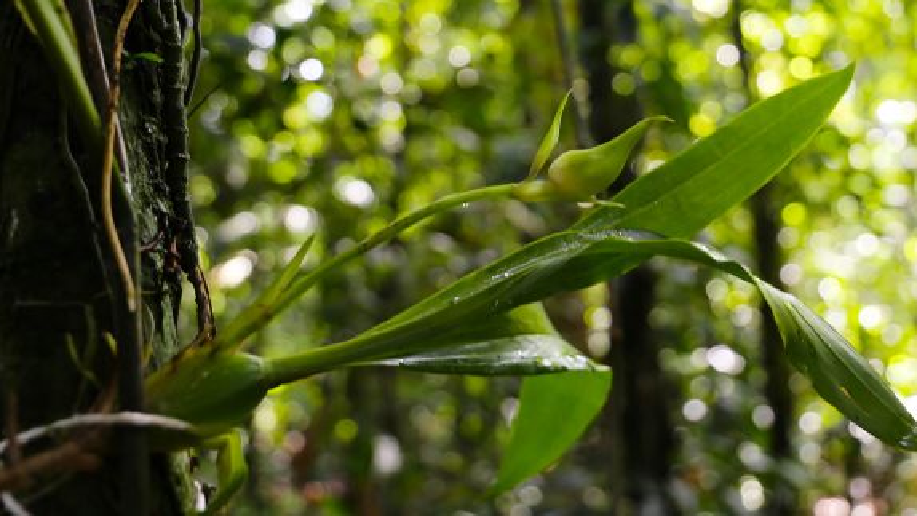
### Looking at the picture, what's the actual width of the green foliage at pixel x=722, y=163? (Unit: cm) Round it. Number only.
4

### Tell me how far into the scene the green foliage at pixel x=722, y=163 sits, measured from the camera. (Unit: cm) Round it. Number only.
97

